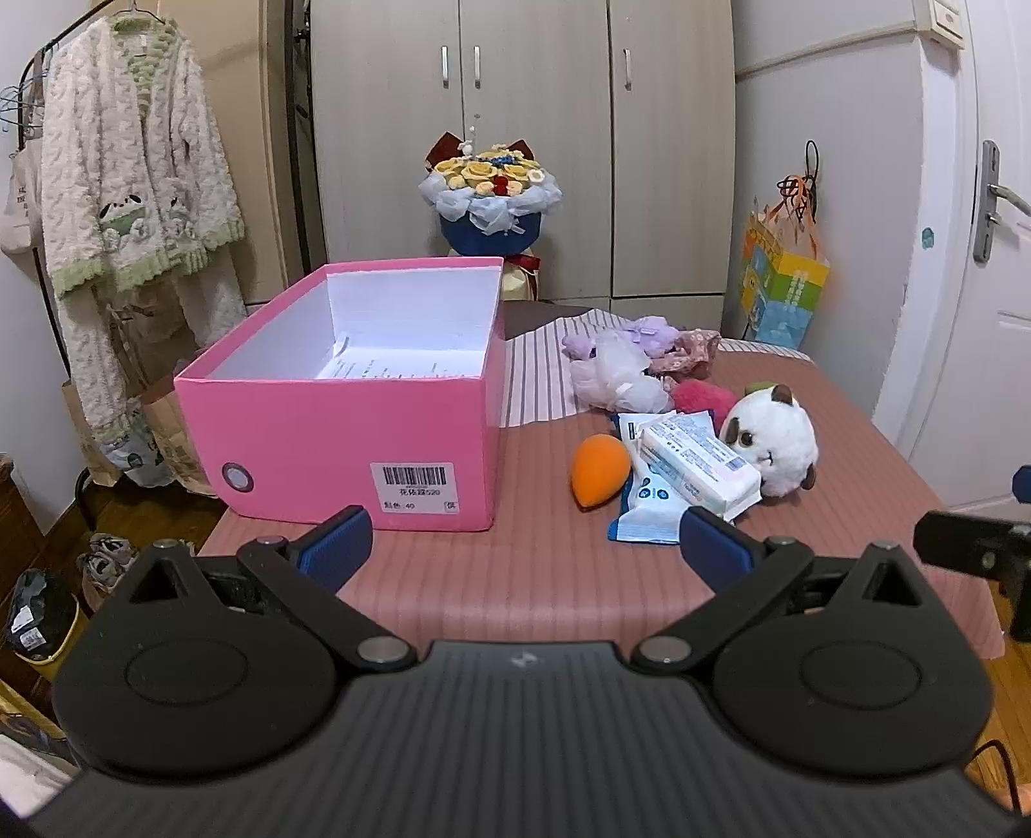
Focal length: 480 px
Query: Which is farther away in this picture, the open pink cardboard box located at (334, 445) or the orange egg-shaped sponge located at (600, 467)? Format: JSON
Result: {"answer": "orange egg-shaped sponge"}
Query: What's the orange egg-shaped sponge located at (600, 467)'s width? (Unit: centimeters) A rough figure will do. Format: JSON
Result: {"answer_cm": 4}
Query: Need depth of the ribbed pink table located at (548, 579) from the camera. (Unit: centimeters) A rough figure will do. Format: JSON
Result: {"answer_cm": 26}
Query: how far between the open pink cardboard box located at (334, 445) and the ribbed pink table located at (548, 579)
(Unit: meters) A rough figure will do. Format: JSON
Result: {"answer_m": 0.14}
